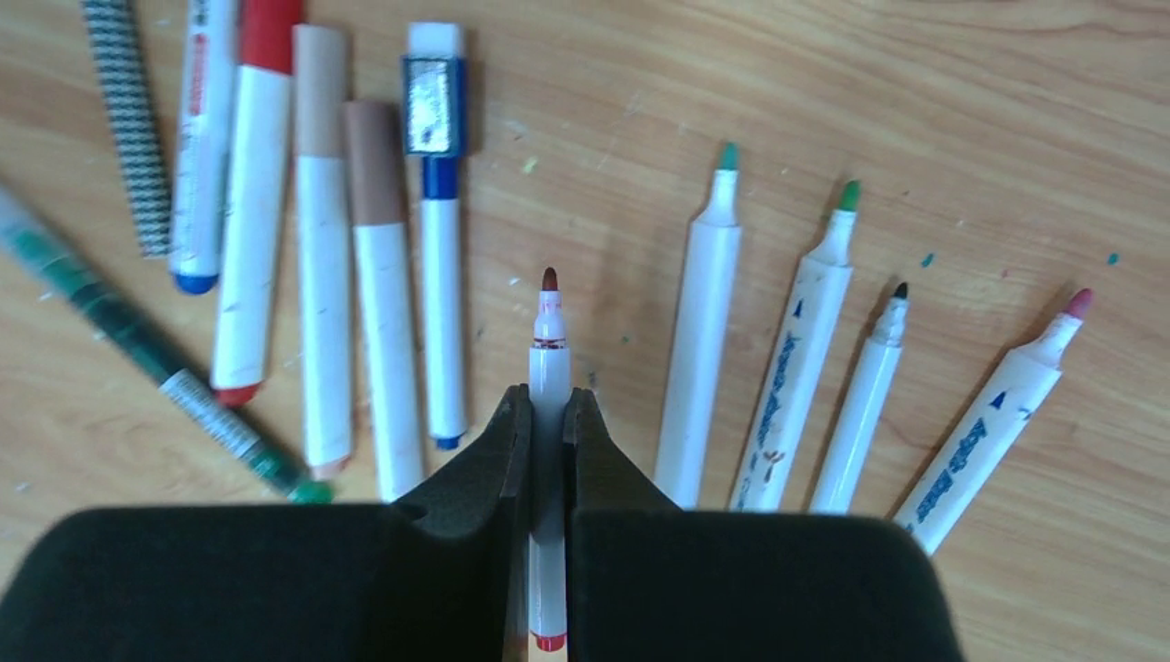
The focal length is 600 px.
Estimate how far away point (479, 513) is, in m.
0.075
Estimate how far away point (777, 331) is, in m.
0.162
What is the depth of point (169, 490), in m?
0.191
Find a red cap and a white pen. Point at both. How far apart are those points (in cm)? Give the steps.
Red cap: at (261, 58), depth ≈ 14.3 cm
White pen: at (319, 42), depth ≈ 14.4 cm
Difference across the image ≈ 1.5 cm
Depth difference = 14.4 − 14.3 = 0.1 cm
Total distance = √(difference across the image² + depth difference²) = √(1.5² + 0.1²) = 1.5 cm
